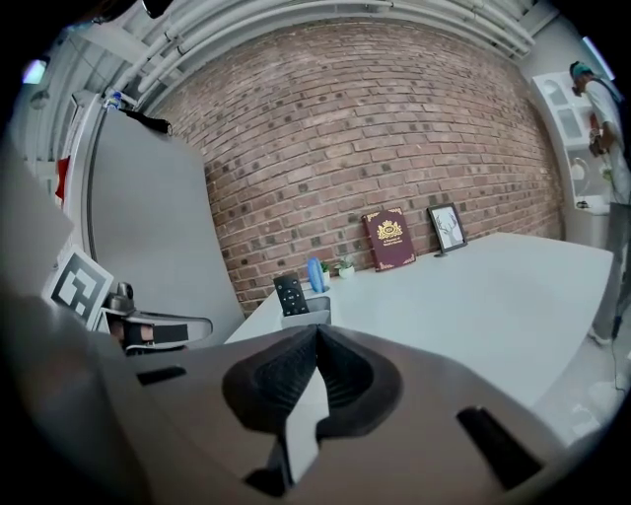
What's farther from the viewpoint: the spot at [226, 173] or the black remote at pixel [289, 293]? spot at [226, 173]
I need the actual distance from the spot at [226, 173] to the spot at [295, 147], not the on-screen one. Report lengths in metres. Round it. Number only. 0.37
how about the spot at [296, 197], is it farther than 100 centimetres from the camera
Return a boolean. false
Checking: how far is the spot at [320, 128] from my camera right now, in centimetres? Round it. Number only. 56
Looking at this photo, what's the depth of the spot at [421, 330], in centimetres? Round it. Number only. 22
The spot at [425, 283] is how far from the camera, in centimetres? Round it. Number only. 37
